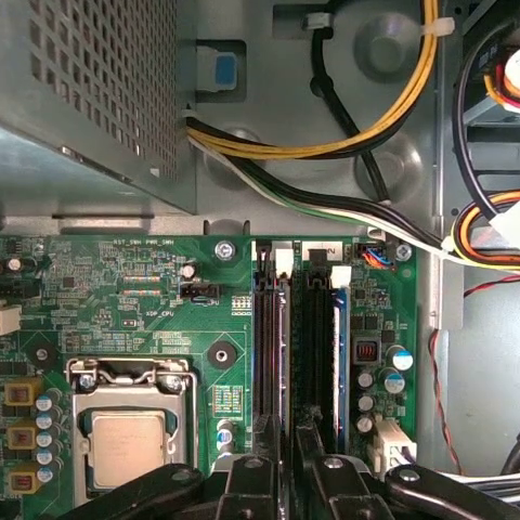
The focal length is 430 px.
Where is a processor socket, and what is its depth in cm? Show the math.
Location: (135, 444)
Edges: (90, 449), (166, 449)
Size in pixels = 166 - 90 = 76 px
Physical size ≈ 3.1 cm
Depth = focal length * physical size / size in pixels = 430 * 3.1 / 76 = 17.5 cm
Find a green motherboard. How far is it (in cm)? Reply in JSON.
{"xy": [129, 291], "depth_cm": 17.7}
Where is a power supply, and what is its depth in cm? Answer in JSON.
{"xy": [43, 87], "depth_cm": 5.6}
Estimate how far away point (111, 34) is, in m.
0.08
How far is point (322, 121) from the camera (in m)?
0.18
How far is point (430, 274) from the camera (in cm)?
18.4
